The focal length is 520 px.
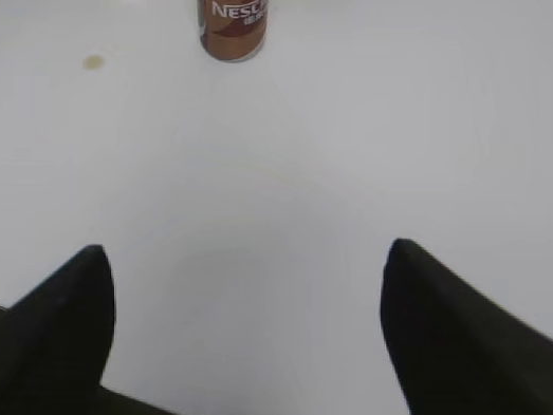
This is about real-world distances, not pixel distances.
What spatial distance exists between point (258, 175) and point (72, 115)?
5.99 inches

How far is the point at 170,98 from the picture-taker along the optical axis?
1.328 feet

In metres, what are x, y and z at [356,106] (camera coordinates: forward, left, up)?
(0.413, -0.064, 0.081)

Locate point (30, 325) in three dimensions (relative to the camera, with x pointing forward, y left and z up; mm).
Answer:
(81, 38, -18)

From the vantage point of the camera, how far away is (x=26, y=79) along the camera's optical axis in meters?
0.404

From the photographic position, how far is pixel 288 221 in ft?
1.201

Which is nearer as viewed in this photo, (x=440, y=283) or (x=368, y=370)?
(x=440, y=283)

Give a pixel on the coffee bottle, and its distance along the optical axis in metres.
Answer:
(234, 3), 0.368 metres

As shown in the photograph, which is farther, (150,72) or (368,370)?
(150,72)

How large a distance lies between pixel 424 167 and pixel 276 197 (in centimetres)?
11.4

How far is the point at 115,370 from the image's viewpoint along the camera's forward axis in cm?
31.8

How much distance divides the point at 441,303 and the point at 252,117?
0.325 meters

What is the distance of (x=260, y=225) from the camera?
364 millimetres

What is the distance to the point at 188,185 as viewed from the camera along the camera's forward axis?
14.69 inches

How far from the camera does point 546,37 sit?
45.7 cm

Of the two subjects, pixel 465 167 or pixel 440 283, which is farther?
pixel 465 167

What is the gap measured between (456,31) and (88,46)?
316 millimetres

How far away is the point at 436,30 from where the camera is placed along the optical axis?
453mm
